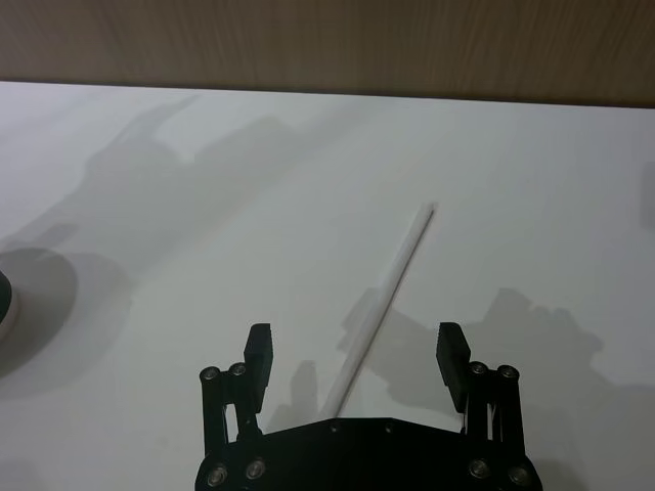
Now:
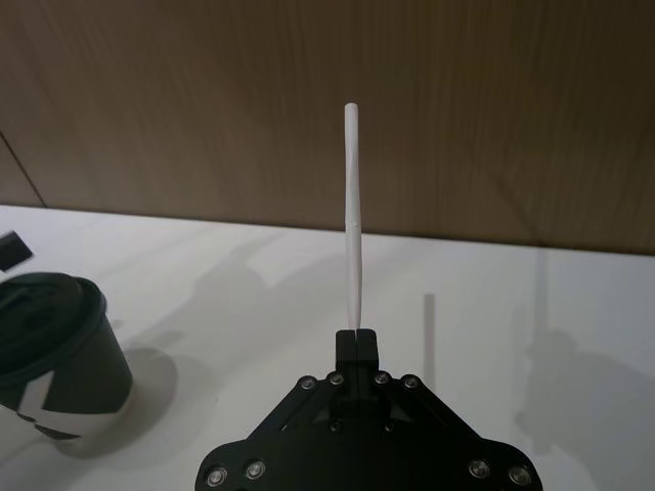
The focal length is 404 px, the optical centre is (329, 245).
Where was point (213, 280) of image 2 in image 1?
[111, 158]
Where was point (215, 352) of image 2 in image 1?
[121, 246]
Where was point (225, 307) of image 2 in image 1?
[130, 190]
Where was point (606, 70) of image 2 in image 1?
out of view
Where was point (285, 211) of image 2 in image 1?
[196, 65]
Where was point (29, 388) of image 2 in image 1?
out of view
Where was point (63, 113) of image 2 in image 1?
out of view
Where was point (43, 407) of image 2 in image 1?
out of view
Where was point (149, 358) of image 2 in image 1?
[35, 260]
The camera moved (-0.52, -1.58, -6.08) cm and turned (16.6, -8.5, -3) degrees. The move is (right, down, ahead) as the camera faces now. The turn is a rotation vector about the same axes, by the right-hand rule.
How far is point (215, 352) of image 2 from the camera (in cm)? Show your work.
Same point in image 1: (121, 246)
Lens distortion: small
Corrected for the turn = (121, 246) rotated by (-16.6, 8.5, 3) degrees = (183, 353)
Shift in x = 183 - 215 = -32 px
Pixels from centre = 183 - 329 = -146 px
Depth = (focal length * move right - pixels from centre * move ahead) / shift = (404 * (-0.52) - (-146) * (-6.08)) / (-32) = (-210.08 - 887.68) / (-32) = -1097.76 / (-32) = 34.3 cm
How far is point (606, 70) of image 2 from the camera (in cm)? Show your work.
Same point in image 1: out of view, so can't triangulate
Depth ~ 29.2 cm
